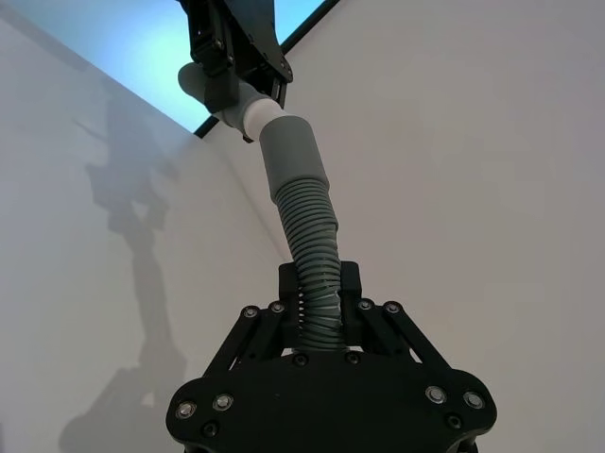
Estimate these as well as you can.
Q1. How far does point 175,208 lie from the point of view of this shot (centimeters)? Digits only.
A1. 43.4

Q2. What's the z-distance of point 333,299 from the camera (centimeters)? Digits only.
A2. 16.0

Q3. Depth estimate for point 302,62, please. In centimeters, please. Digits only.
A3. 84.8

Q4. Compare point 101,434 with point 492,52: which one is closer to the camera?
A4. point 101,434

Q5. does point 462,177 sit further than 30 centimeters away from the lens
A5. Yes

